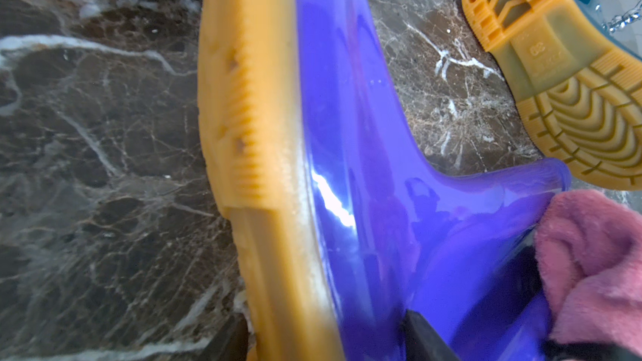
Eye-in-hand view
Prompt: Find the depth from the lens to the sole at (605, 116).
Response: 21.2 centimeters

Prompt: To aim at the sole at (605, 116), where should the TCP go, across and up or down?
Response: right 23.6 centimeters / up 3.9 centimeters

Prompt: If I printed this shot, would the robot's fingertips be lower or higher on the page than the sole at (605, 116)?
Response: lower

